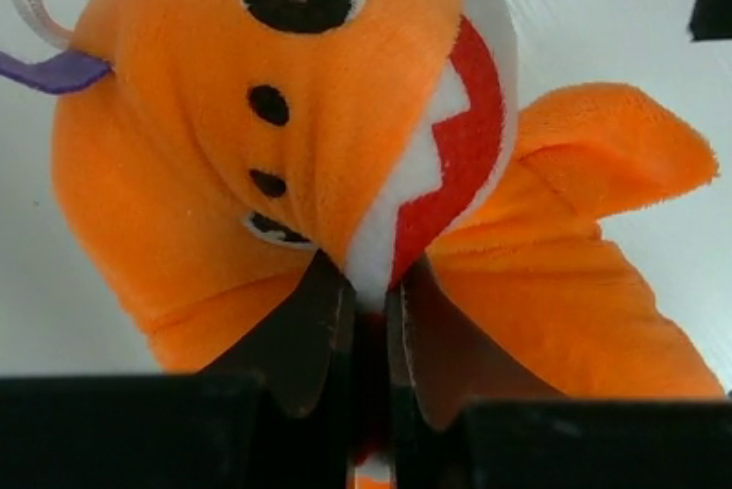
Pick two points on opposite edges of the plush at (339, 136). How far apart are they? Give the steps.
Actual size ~ 13.6 cm
Edges: (56, 118), (714, 161)
Apparent size = sqrt((714 - 56)**2 + (161 - 118)**2) = 659 px
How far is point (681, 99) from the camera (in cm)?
36.7
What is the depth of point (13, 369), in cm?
30.5
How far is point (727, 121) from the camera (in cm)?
37.4
